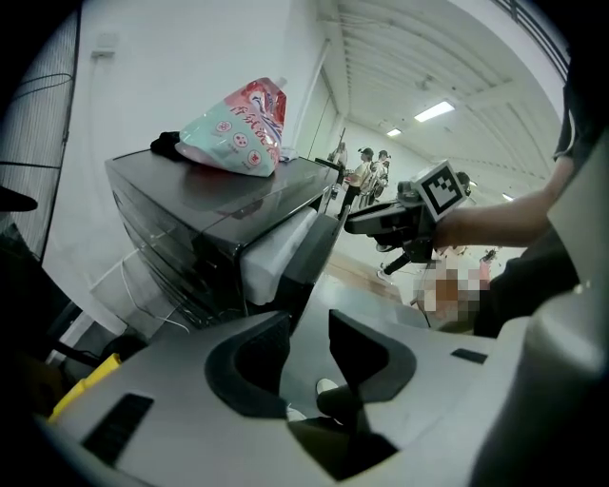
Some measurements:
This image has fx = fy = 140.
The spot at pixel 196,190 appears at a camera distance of 0.134 m.
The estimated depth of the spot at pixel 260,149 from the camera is 0.197 m.
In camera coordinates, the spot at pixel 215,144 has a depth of 0.148 m.
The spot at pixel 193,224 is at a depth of 0.095 m.
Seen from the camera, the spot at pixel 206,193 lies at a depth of 0.135 m.
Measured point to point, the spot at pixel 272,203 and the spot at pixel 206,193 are 0.077 m apart.
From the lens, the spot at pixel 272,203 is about 0.163 m away.
